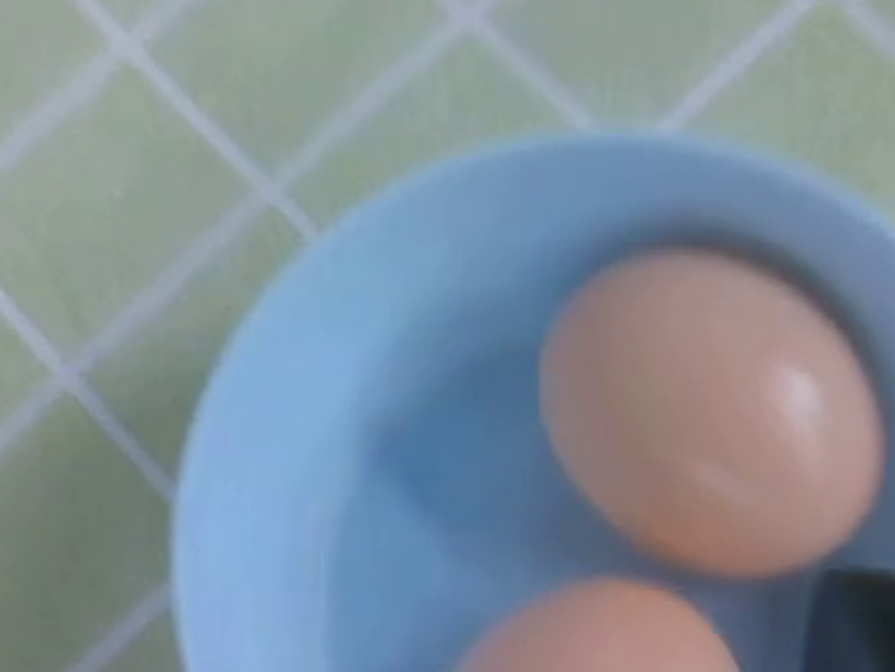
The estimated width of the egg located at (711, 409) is 5.4 cm.
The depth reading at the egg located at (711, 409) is 23.9 cm.
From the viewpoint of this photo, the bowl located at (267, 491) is 26.3 cm away.
